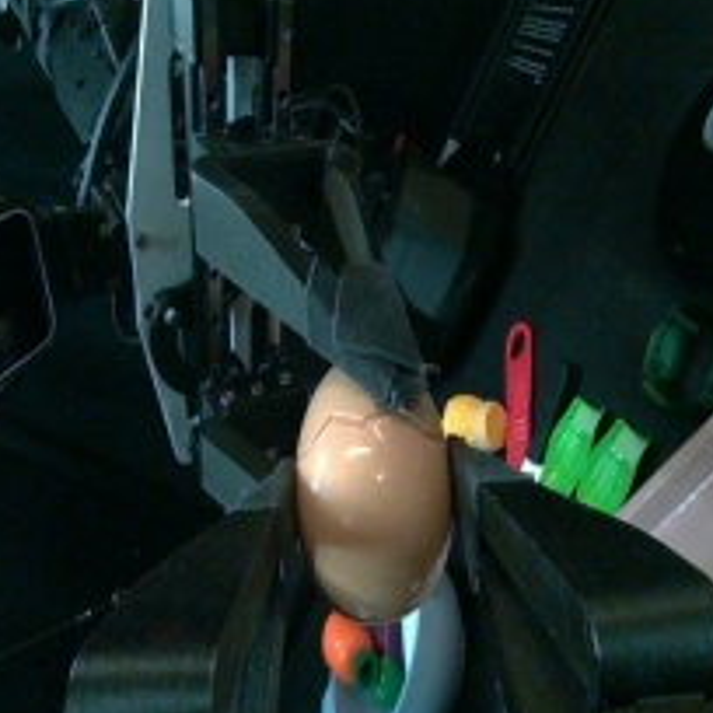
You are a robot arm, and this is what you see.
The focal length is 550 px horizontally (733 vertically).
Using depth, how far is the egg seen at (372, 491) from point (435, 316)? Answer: 15 inches
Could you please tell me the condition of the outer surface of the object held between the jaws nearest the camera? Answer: Cracked near the top
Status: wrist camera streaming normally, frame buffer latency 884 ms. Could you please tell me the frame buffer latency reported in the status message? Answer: The reported frame buffer latency is 884 ms.
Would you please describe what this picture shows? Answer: Dark robotic grippers hold a brown egg above a dark surface, with colourful plastic-looking items and a pale bowl-like object nearby.
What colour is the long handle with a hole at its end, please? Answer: Red
